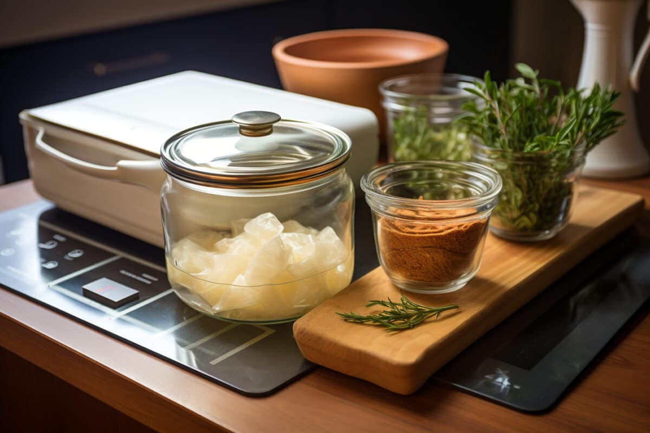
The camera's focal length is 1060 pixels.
is the glass jar seen at (257, 217) over 3.7 inches wide
True or false? Answer: true
What's the actual width across the glass jar with chopped herb seen at (536, 146)? Reply in plain English. Answer: The glass jar with chopped herb seen at (536, 146) is approximately 3.9 inches in width.
Next: overall length of the terracotta pot. Reply in plain English. Answer: The longest measurement of the terracotta pot is around 6.6 inches.
What depth would a depth sensor at the camera report for the glass jar seen at (257, 217)? Reply in plain English. Answer: The camera is separated from the glass jar seen at (257, 217) by 28.7 inches.
